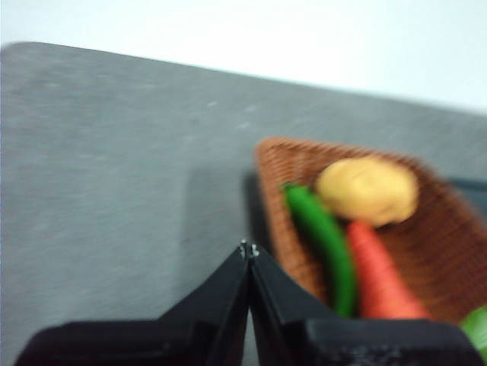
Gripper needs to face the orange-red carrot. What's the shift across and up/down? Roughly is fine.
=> 10 cm right, then 8 cm down.
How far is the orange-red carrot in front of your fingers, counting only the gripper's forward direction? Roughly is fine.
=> 10 cm.
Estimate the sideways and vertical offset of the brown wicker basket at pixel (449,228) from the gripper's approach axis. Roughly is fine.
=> 18 cm right, then 8 cm down.
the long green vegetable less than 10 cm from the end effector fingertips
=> Nope.
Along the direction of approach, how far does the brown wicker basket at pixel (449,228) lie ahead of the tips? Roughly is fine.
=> 17 cm.
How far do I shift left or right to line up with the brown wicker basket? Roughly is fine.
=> 18 cm right.
